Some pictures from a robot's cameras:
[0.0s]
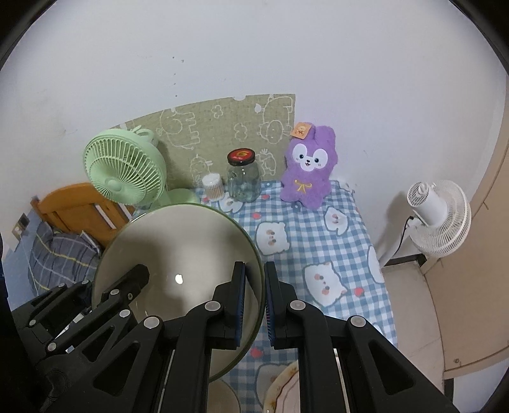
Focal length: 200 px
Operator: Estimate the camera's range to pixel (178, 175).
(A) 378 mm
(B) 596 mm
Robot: (B)
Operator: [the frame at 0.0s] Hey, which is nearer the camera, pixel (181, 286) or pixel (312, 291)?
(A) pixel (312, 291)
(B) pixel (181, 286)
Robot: (B)
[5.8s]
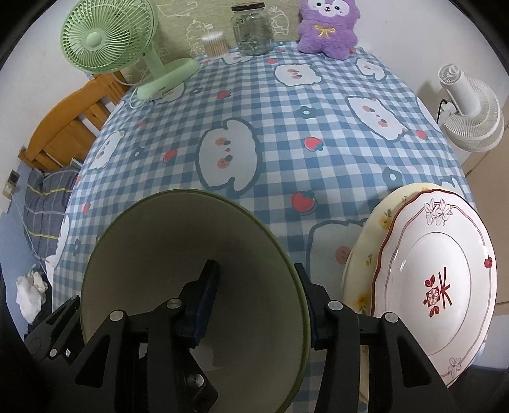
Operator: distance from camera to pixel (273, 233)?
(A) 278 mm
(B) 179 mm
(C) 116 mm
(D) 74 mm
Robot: (B)
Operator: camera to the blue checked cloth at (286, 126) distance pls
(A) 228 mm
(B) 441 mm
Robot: (A)
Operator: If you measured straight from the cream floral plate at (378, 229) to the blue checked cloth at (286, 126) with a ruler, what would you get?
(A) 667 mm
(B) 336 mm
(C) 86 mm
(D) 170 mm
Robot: (D)
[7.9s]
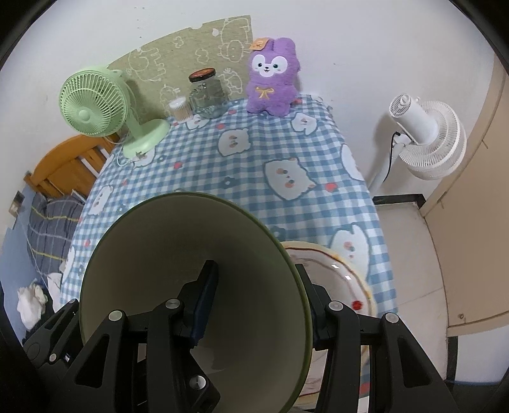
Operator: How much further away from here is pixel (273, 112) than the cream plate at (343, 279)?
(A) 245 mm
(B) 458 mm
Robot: (A)
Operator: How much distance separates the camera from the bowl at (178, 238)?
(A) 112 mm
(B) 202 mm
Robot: (A)
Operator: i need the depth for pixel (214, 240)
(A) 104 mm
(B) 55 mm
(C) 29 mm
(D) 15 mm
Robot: (A)
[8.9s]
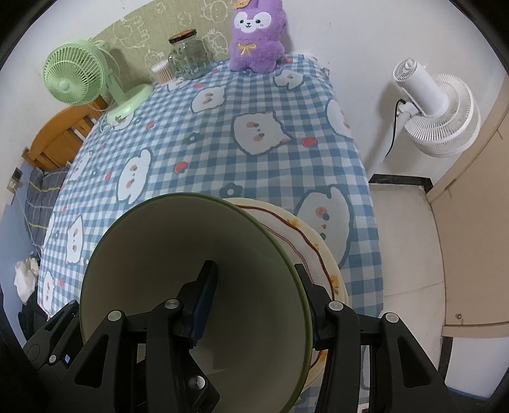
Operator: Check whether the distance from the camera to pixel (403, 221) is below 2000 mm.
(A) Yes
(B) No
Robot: (A)
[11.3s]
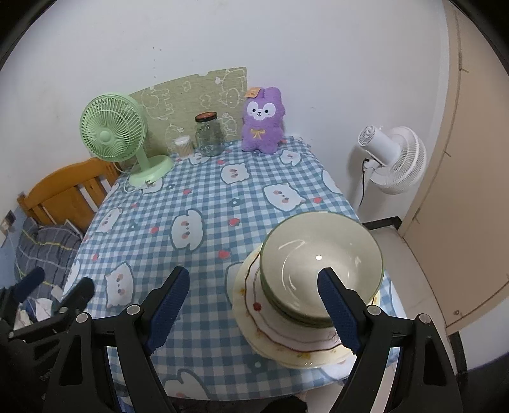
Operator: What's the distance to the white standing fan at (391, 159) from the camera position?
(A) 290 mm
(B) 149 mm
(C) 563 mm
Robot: (C)
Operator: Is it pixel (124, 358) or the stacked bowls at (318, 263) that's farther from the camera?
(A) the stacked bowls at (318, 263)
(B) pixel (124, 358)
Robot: (A)
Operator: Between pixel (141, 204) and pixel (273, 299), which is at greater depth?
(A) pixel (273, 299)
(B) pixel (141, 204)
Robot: (B)
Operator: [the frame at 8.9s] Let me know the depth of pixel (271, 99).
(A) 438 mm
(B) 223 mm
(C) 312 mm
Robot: (C)
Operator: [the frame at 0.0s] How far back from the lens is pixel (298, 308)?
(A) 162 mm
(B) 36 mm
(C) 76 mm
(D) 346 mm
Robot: (C)
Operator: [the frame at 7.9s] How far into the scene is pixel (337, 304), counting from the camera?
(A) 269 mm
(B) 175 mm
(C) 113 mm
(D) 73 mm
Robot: (D)
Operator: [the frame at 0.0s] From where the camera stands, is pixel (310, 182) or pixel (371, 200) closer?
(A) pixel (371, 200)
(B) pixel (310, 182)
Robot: (B)
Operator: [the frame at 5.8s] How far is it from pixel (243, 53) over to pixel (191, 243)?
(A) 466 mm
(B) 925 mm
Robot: (A)
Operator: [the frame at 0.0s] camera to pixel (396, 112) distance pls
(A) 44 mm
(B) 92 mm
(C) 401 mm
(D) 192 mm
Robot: (C)
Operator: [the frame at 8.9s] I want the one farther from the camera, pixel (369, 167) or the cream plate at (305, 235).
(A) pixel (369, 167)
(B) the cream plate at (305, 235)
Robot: (A)
